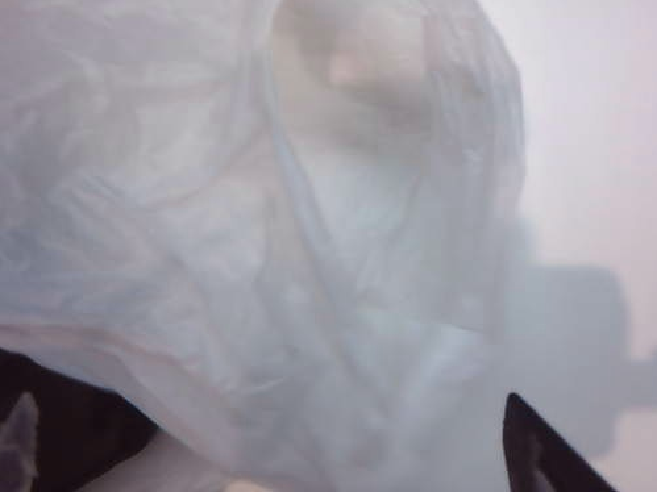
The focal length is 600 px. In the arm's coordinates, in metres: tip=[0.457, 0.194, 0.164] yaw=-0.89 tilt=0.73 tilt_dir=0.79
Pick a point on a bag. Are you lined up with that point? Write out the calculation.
Bag: pixel (184, 149)
Going straight down, the gripper lands at: (330, 339)
Offset right in the picture ≈ -0.053 m
Offset up in the picture ≈ 0.066 m
Picture right, in the arm's axes = (cos(yaw), sin(yaw)) = (cos(-0.89), sin(-0.89)) = (0.629, -0.777)
Picture up, in the arm's axes = (-sin(yaw), cos(yaw)) = (0.777, 0.629)
Move = offset right × picture right + offset up × picture up = -0.053 × (0.629, -0.777) + 0.066 × (0.777, 0.629) = (0.018, 0.083) m
Goal = tip + move = (0.457, 0.194) + (0.018, 0.083) = (0.475, 0.277) m
Distance to move = √(0.018² + 0.083²) = 0.085 m
Lined up (within 0.02 m)? 0.085 ≥ 0.02, so no
